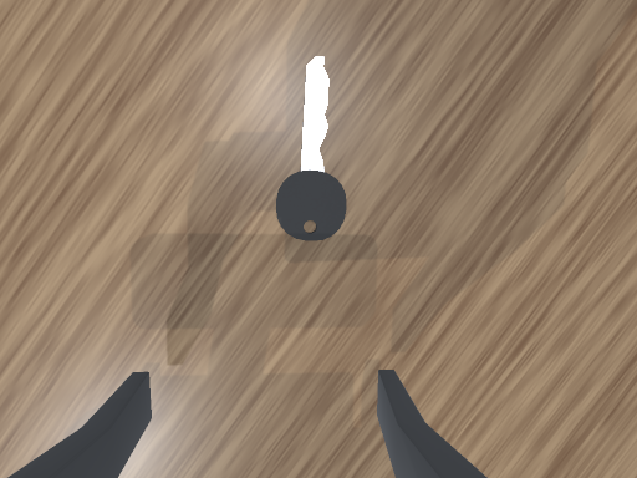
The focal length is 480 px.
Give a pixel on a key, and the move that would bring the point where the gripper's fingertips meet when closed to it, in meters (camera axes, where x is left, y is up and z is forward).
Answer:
[312, 181], offset (-0.013, 0.061, 0.008)

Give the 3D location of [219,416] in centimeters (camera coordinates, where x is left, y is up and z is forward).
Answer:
(3.2, -5.7, 15.3)

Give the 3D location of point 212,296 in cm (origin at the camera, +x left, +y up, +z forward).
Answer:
(3.3, -1.8, 14.8)

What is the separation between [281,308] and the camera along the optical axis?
0.492 ft

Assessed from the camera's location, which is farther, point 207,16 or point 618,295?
point 618,295

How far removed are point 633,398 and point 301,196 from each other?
0.444 feet

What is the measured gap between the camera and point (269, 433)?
15.5 cm

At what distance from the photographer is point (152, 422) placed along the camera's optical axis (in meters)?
0.15

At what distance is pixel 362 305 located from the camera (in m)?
0.15

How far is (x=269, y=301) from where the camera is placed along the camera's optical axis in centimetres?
14.9

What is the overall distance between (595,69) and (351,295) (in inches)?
4.11

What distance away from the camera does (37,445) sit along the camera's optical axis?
0.488 ft

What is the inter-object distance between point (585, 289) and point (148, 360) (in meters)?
0.14

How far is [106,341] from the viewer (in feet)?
0.48

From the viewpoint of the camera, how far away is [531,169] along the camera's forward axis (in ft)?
0.50

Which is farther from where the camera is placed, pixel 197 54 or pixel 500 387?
pixel 500 387

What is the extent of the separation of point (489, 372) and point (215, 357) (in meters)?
0.09
